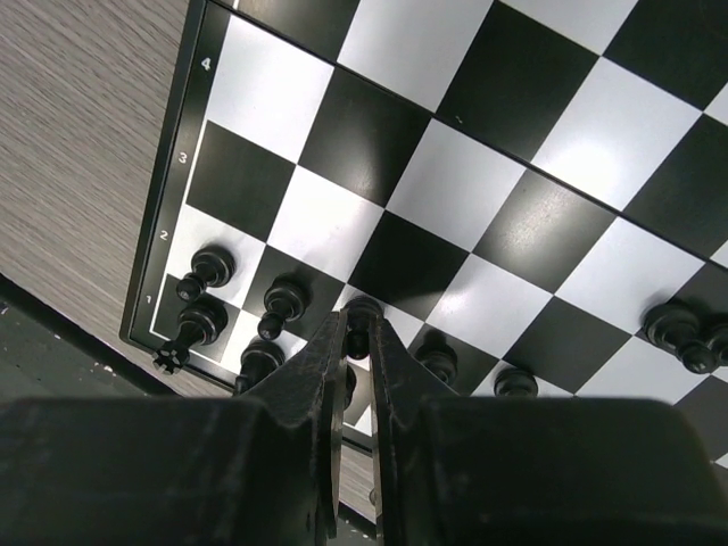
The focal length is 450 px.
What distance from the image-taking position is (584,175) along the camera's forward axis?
0.128 metres

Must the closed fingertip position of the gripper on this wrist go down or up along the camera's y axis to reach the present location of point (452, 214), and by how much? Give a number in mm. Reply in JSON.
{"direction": "up", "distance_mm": 36}

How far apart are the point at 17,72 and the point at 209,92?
3.29 inches

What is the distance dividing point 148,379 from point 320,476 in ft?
0.611

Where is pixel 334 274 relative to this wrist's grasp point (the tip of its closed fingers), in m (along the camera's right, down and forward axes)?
(-0.008, -0.017, 0.008)

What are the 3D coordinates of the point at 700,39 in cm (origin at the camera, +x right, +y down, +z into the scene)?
(8.3, -5.8, 10.9)

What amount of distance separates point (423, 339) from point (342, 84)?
91 mm

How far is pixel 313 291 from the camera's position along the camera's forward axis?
0.162 metres

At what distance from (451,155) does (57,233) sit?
170mm

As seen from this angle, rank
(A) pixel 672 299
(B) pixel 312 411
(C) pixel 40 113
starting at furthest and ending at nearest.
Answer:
1. (C) pixel 40 113
2. (A) pixel 672 299
3. (B) pixel 312 411

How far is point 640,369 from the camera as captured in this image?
0.155 metres

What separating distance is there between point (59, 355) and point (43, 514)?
0.238 meters

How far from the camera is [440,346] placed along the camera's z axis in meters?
0.164

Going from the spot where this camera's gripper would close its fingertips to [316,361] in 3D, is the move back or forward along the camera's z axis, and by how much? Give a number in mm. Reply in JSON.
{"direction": "back", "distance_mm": 49}

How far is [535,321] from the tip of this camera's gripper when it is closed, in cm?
6.1

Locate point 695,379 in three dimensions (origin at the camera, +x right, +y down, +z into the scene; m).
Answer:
(0.115, 0.037, 0.153)

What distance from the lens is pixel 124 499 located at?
1.17 inches

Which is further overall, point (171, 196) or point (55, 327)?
point (55, 327)

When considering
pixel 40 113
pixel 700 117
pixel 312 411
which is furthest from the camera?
pixel 40 113

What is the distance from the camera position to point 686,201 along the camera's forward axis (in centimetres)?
12.7

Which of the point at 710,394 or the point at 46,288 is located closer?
the point at 710,394

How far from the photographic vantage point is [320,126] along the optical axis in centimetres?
13.4

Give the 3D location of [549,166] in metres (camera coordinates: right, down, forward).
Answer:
(0.053, -0.031, 0.129)

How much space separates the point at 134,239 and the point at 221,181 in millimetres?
63

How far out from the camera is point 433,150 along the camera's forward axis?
0.433 feet

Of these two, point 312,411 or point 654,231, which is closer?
point 312,411

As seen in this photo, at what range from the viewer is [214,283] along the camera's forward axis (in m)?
0.158
